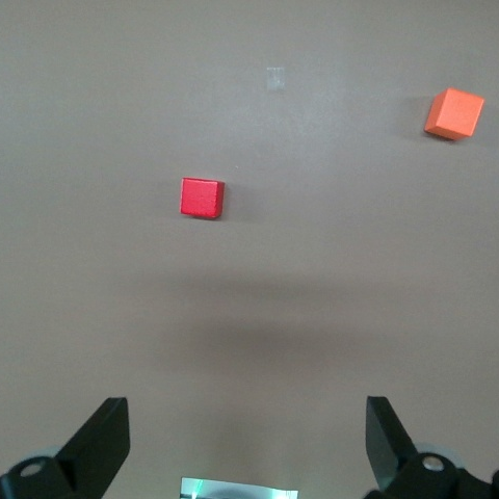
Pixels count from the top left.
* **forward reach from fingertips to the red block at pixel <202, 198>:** 38.8 cm
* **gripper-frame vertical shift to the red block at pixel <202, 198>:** 10.4 cm up
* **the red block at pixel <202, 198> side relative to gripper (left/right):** Left
